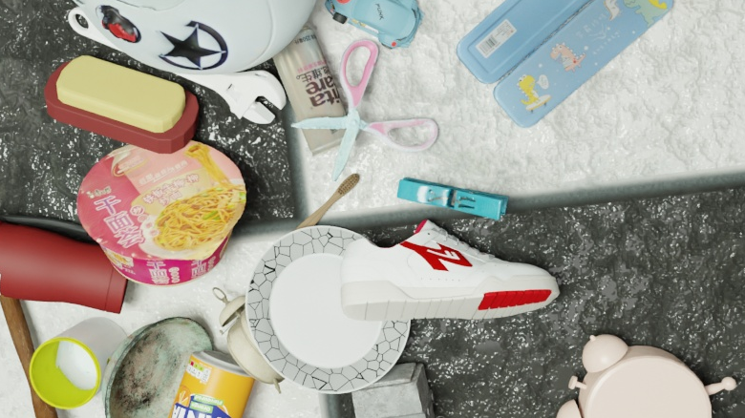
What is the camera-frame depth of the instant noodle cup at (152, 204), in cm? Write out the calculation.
Edges: (77, 208), (245, 208)
Real size across the view ≈ 18.4 cm
Apparent size = 245 - 77 = 168 px
Focal length ≈ 880 px
Distance = focal length * real size / apparent size = 880 * 18.4 / 168 = 96.4 cm
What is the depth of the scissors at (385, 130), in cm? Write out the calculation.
Edges: (350, 45), (427, 149)
Real size across the view ≈ 14.0 cm
Apparent size = sqrt((427 - 350)^2 + (149 - 45)^2) = 129 px
Distance = focal length * real size / apparent size = 880 * 14.0 / 129 = 95.5 cm
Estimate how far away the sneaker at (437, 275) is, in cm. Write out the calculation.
Edges: (341, 282), (555, 278)
Real size across the view ≈ 23.5 cm
Apparent size = sqrt((555 - 341)^2 + (282 - 278)^2) = 214 px
Distance = focal length * real size / apparent size = 880 * 23.5 / 214 = 96.6 cm
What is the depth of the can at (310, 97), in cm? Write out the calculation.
Edges: (293, 39), (334, 147)
Real size across the view ≈ 12.7 cm
Apparent size = sqrt((334 - 293)^2 + (147 - 39)^2) = 116 px
Distance = focal length * real size / apparent size = 880 * 12.7 / 116 = 96.3 cm
